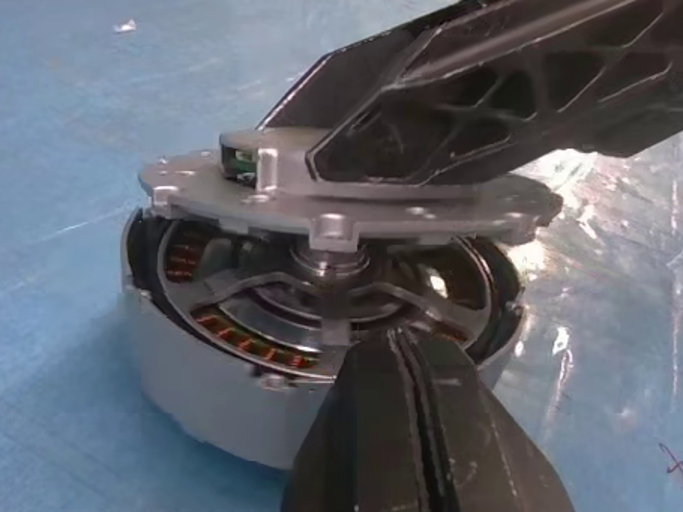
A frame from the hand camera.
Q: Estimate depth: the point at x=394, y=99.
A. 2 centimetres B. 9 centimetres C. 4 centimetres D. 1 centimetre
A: B.
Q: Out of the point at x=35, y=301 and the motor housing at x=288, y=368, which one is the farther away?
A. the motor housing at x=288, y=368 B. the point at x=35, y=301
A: B.
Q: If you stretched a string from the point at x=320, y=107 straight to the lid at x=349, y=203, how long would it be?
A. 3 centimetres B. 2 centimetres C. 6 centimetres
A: C.
